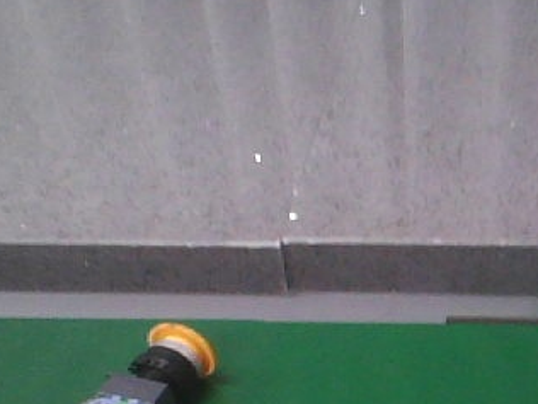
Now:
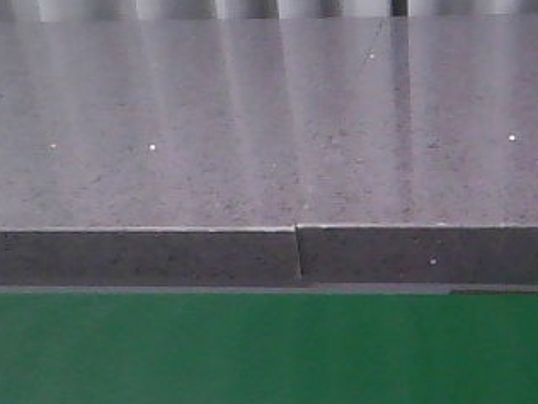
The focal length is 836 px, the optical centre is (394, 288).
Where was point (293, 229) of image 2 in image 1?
[278, 244]
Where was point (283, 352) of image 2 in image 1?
[269, 398]
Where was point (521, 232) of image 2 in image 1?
[523, 251]
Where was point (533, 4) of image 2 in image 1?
out of view
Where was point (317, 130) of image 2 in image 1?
[303, 110]
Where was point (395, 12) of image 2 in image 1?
out of view
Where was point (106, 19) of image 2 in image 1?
out of view
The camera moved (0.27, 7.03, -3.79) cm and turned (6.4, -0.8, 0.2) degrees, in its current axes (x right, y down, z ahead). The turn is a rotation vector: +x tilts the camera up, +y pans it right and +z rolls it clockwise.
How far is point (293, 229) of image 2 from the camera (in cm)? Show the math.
In image 1: (278, 244)
Lens distortion: small
With the camera's turn undone = (278, 244) rotated by (-6.4, 0.8, -0.2) degrees = (290, 338)
Shift in y = 338 − 229 = 109 px
Pixels from centre = 338 − 288 = 50 px
Depth = (focal length × move down − pixels from centre × move ahead) ÷ shift = (836 × 7.03 − 50 × (-3.79)) ÷ 109 = (5877.08 − (-189.5)) ÷ 109 = 6066.58 ÷ 109 = 55.7 cm
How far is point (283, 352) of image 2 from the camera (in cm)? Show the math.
In image 1: (269, 398)
Lens distortion: small
With the camera's turn undone = (269, 398) rotated by (-6.4, 0.8, -0.2) degrees = (279, 495)
Shift in y = 495 − 352 = 143 px
Pixels from centre = 495 − 288 = 207 px
Depth = (focal length × move down − pixels from centre × move ahead) ÷ shift = (836 × 7.03 − 207 × (-3.79)) ÷ 143 = (5877.08 − (-784.53)) ÷ 143 = 6661.61 ÷ 143 = 46.6 cm
